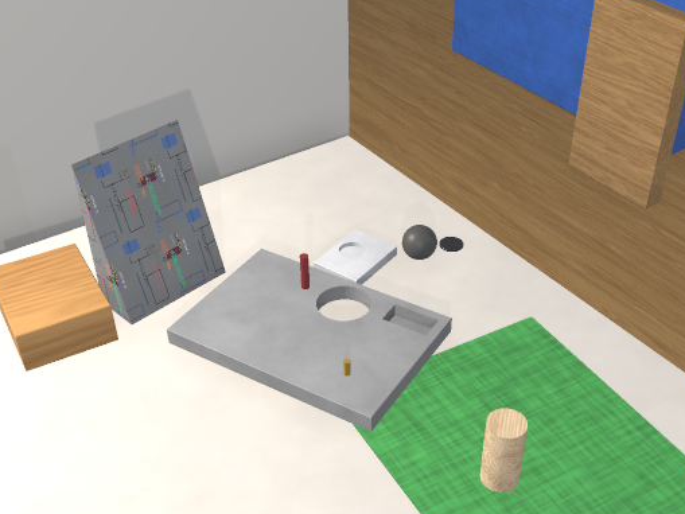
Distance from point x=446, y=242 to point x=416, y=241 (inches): 2.1
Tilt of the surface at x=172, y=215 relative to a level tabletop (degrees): 73
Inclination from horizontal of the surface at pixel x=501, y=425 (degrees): 0
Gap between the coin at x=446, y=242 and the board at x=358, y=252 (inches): 1.8
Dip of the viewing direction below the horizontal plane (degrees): 36
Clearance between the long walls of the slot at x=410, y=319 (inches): 0.9
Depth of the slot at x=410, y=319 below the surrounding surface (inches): 0.5
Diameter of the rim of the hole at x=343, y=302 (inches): 1.9
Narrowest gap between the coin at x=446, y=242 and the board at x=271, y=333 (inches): 4.2
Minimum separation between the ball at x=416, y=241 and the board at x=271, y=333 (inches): 2.7
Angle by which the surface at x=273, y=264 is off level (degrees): 0
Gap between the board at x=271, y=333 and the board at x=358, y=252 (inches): 0.4
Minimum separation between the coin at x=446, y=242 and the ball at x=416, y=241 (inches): 0.5
